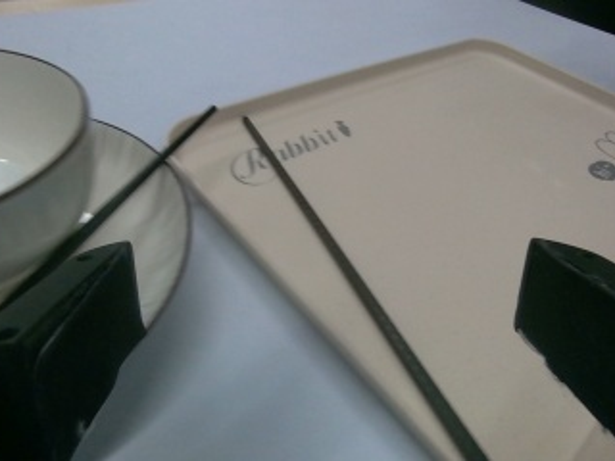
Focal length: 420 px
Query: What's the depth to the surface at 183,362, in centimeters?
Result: approximately 16.4 cm
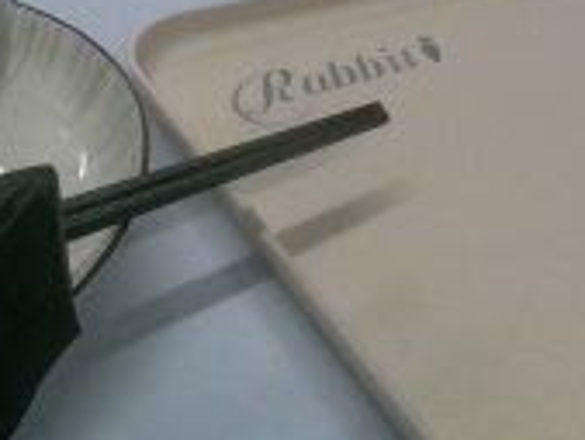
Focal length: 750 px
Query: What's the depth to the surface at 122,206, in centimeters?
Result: approximately 18.0 cm
